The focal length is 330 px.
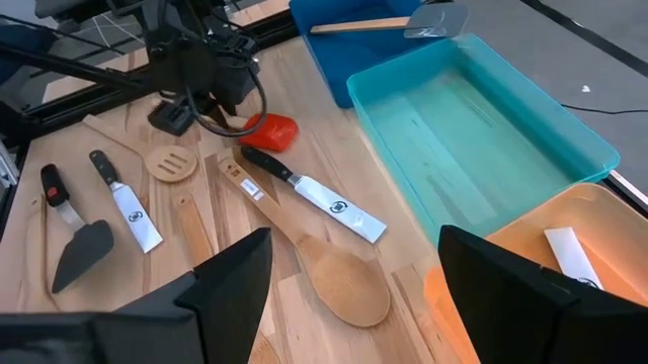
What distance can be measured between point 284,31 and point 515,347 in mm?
662

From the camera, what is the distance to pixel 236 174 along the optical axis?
0.455 m

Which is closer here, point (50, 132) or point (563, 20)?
point (50, 132)

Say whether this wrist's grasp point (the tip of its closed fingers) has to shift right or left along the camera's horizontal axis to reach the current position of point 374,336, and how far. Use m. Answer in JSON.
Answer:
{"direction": "right", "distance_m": 0.031}

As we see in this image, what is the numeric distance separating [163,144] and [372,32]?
1.324 ft

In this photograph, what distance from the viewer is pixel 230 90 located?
16.06 inches

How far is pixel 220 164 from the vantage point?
47.2 cm

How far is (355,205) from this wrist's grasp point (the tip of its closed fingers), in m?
0.290

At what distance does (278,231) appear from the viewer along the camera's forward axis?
399mm

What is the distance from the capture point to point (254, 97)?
1.816ft

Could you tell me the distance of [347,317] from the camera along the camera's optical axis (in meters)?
0.322

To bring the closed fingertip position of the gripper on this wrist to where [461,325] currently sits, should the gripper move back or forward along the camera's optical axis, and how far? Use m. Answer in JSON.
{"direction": "forward", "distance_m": 0.194}

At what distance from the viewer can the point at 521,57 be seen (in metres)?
1.661

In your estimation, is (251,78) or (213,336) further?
(251,78)

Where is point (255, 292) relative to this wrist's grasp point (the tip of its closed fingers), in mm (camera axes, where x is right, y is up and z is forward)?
(-31, -11, -22)

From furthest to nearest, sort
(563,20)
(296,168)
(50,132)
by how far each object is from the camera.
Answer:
(563,20) > (50,132) > (296,168)

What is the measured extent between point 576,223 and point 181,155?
20.19 inches

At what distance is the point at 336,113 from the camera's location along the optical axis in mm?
496

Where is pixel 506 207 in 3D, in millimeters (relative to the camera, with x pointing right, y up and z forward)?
(195, -27, 361)

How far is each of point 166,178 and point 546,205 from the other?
1.547 feet

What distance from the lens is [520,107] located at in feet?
1.300

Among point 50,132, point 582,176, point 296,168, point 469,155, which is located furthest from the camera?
point 50,132

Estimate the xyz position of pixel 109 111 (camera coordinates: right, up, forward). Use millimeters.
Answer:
(-415, 135, 610)

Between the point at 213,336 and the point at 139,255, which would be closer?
the point at 213,336

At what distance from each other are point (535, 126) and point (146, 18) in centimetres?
43.2

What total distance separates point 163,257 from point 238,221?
10.2cm

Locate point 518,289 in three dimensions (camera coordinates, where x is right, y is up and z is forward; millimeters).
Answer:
(40, -23, 69)
